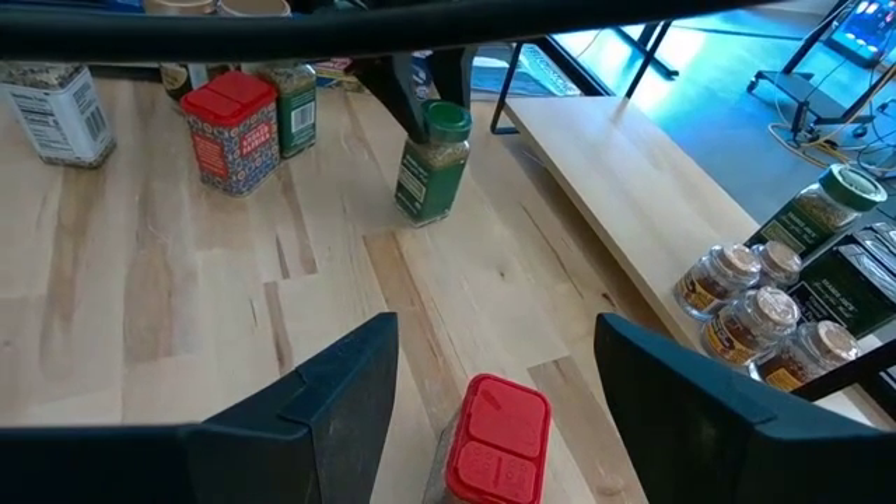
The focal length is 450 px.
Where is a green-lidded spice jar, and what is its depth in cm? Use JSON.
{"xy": [826, 207], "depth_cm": 36.0}
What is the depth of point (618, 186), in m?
0.466
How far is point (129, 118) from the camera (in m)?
0.431
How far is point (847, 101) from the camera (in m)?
3.047
